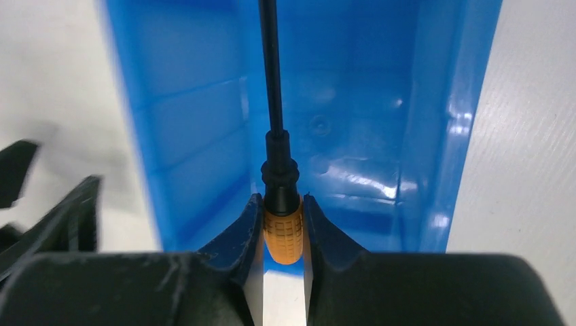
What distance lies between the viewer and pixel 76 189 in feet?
0.858

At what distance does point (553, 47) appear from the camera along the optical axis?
0.574ft

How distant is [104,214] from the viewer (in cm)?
36.6

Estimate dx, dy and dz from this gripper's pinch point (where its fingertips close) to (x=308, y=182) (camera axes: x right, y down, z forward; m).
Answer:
(0.018, -0.003, 0.109)

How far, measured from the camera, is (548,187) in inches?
8.02

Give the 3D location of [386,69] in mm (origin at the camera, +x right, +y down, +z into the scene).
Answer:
(69, -67, 205)

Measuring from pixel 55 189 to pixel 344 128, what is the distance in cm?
38.1

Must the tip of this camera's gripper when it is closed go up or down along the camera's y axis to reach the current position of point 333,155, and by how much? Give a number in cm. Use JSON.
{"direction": "up", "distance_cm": 2.6}

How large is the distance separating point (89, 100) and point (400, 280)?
358 mm

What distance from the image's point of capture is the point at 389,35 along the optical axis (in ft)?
0.644

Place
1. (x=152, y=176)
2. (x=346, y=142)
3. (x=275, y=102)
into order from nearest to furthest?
(x=275, y=102), (x=152, y=176), (x=346, y=142)

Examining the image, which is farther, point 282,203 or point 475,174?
point 475,174

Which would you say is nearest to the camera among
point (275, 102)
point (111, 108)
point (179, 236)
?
point (275, 102)

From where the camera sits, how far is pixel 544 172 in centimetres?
20.1

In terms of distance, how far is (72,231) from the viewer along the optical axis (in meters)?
0.258

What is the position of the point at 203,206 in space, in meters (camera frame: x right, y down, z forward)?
(-0.058, 0.028, 0.199)

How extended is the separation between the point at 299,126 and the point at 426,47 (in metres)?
0.105

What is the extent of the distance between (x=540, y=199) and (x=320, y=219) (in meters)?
0.197

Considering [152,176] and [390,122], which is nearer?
[152,176]

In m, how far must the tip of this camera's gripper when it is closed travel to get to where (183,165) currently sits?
0.069

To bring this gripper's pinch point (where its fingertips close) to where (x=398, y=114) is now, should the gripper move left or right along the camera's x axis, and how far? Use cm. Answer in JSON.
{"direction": "right", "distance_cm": 8.1}

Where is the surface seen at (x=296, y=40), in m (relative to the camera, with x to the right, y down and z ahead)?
(0.006, -0.092, 0.215)

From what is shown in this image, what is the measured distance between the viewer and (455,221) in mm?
234

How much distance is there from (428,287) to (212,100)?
185 millimetres

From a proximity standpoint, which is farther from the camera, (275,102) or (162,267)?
(275,102)

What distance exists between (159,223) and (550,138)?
0.834 feet

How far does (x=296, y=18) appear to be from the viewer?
21.0 centimetres
